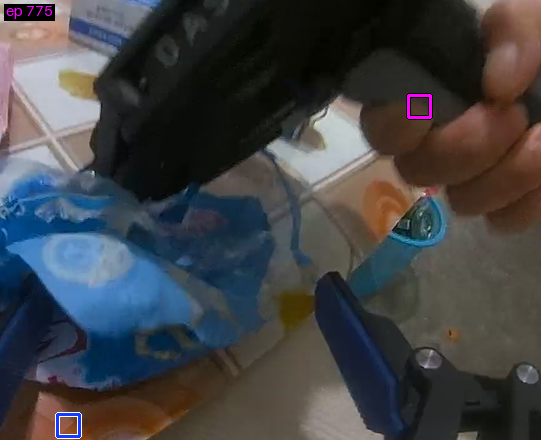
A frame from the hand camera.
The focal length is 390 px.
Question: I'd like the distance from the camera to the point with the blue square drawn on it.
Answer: approx. 9 cm

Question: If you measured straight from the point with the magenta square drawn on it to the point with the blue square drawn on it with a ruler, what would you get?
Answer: approx. 14 cm

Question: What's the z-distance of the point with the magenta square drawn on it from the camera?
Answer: approx. 11 cm

